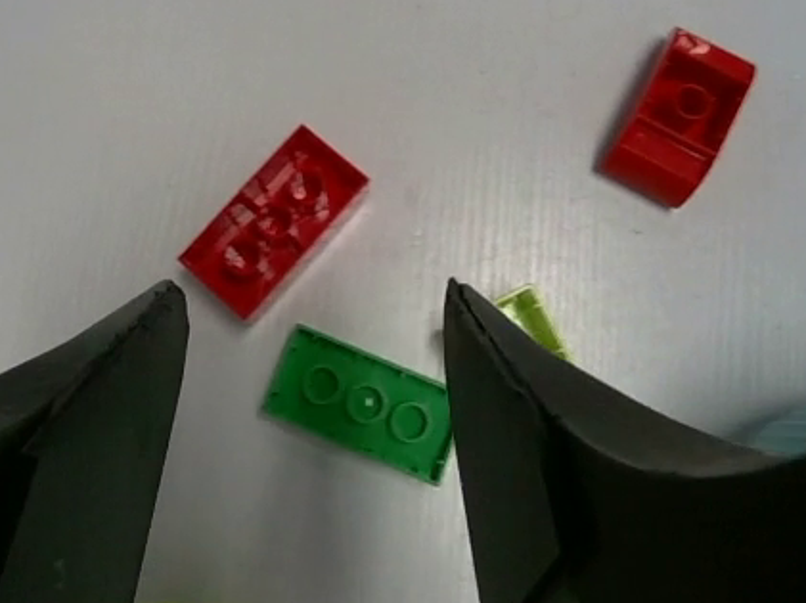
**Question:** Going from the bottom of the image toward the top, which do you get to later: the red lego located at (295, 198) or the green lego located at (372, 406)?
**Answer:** The red lego.

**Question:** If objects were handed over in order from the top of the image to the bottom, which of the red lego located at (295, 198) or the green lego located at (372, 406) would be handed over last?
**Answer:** The green lego.

